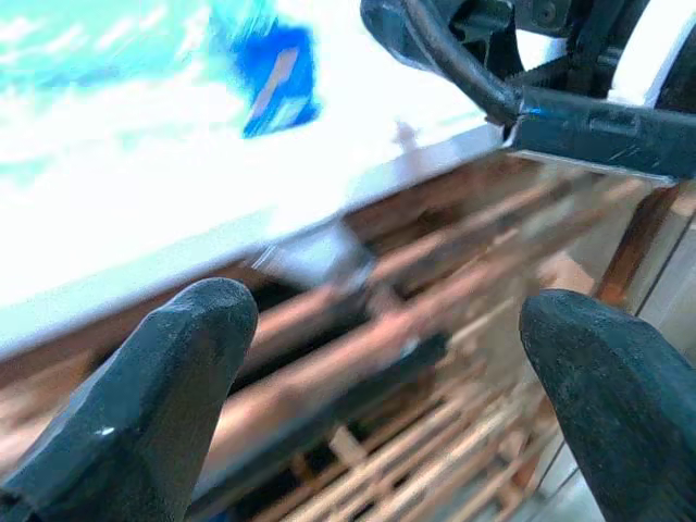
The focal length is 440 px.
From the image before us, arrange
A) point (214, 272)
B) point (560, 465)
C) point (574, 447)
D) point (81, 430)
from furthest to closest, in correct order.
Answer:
1. point (560, 465)
2. point (214, 272)
3. point (574, 447)
4. point (81, 430)

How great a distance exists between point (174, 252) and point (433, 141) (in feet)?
0.479

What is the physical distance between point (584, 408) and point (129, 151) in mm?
199

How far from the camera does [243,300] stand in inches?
3.82

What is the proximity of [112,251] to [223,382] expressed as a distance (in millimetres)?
95

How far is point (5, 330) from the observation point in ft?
0.468

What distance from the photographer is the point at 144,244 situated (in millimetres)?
162

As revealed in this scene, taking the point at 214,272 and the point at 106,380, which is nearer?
the point at 106,380

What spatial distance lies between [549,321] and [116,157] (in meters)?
0.187

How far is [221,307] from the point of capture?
0.085 m

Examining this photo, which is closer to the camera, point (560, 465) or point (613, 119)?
point (613, 119)

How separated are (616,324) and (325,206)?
141mm

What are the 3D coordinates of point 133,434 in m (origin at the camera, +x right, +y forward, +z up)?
(-0.028, 0.056, -0.022)

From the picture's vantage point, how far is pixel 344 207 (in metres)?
0.204

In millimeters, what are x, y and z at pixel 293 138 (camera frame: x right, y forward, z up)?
(-29, 215, 59)

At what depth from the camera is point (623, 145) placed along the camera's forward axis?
9.6 centimetres

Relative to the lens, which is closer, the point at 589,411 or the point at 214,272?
the point at 589,411

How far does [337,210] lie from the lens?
0.202 m

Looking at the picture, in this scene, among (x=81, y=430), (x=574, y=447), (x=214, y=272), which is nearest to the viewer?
(x=81, y=430)

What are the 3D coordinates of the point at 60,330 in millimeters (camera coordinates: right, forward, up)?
(-101, 152, -24)

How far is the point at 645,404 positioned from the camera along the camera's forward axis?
2.40 inches

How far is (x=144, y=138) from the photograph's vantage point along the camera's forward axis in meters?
0.202

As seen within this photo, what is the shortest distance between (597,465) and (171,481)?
2.71 inches
